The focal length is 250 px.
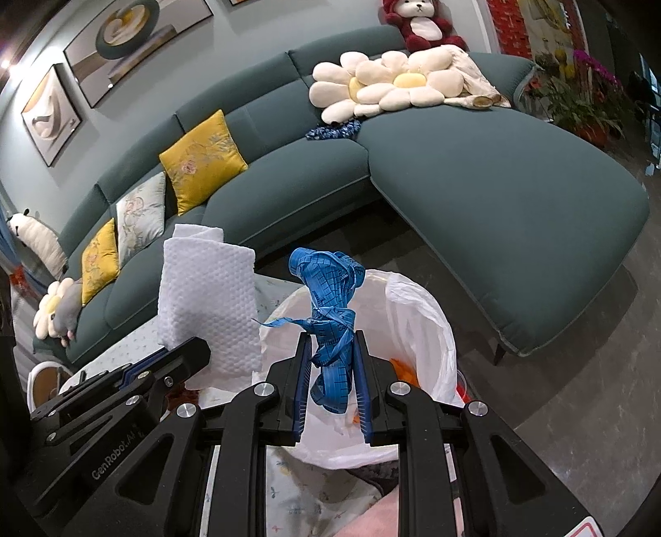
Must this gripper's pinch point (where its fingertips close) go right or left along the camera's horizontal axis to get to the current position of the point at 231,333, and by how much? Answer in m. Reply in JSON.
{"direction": "left", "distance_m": 0.062}

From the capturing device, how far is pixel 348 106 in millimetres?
1040

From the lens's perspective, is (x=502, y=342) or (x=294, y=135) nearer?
(x=502, y=342)

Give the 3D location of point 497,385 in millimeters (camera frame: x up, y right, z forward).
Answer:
(-294, 451, 548)

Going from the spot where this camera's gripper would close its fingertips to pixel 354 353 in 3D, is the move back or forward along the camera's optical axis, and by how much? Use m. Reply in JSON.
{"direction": "back", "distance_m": 0.019}

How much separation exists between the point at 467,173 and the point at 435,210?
13.7 centimetres

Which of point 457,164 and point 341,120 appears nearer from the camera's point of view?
point 457,164

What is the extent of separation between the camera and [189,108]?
40.34 inches

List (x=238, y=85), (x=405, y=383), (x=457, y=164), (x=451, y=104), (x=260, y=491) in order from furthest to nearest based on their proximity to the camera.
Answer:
(x=238, y=85)
(x=451, y=104)
(x=457, y=164)
(x=405, y=383)
(x=260, y=491)

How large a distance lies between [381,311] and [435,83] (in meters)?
1.061

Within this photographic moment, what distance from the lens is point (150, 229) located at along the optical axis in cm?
99.4

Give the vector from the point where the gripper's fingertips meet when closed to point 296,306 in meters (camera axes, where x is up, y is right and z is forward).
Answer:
(-0.004, -0.052, 0.234)

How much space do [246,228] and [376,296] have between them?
2.064 feet

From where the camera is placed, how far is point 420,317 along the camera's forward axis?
293 mm

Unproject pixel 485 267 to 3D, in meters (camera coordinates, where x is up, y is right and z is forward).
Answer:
(0.018, 0.276, 0.404)

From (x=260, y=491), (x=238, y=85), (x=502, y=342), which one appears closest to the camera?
(x=260, y=491)

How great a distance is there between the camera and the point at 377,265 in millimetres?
988

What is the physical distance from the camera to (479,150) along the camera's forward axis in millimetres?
538

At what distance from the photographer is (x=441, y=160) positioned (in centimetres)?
57.7

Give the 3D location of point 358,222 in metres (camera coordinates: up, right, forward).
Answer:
(0.261, 0.124, 1.179)

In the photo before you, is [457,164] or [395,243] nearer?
[457,164]

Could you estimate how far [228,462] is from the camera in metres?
0.048

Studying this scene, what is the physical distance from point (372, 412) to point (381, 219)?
1131 millimetres

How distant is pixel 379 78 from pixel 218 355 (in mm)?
1346

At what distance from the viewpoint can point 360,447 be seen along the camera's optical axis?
215 millimetres

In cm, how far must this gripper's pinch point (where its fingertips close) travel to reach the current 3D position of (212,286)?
8.0

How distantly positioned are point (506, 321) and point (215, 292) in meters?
0.429
